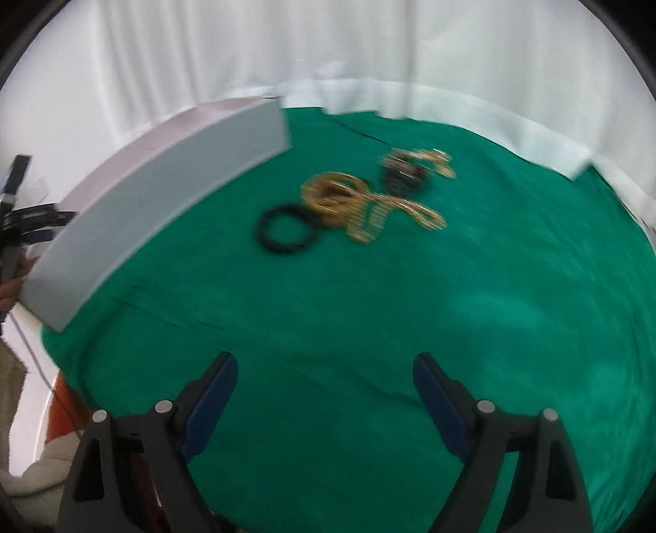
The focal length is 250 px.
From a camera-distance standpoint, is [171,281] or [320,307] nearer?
[320,307]

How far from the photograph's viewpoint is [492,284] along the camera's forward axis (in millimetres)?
188

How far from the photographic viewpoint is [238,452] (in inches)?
5.04

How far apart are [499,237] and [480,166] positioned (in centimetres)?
17.5

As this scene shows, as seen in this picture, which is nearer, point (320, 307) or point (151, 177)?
point (320, 307)

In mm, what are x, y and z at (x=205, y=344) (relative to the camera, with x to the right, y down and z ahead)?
(-93, 49, 179)

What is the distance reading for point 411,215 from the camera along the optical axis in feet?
0.829

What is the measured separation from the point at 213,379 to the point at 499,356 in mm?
186

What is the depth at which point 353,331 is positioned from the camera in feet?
0.582

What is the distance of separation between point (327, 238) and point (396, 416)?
0.168 m

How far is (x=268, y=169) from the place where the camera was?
352mm

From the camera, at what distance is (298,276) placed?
21.5 cm

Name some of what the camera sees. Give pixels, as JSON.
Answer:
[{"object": "black bracelet", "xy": [287, 230]}]

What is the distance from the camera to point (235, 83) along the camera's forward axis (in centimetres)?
55.4

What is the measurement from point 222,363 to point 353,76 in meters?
0.624

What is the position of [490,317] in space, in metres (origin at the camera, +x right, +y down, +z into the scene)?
(0.133, 0.029, 0.170)

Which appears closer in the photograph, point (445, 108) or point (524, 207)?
point (524, 207)

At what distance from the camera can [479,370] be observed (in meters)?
0.146
